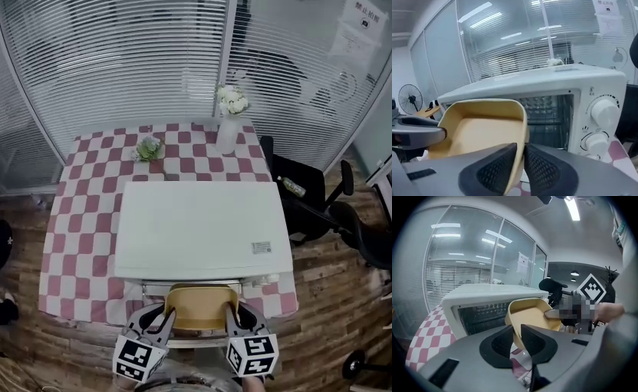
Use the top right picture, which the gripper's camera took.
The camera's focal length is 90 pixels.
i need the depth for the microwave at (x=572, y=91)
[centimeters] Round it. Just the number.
11

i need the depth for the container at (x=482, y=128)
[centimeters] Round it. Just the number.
16

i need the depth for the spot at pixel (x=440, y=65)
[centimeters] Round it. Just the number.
135

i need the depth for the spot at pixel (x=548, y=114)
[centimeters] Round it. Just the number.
40

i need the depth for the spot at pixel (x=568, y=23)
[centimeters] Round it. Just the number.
64

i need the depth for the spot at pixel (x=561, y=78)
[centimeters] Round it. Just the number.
11

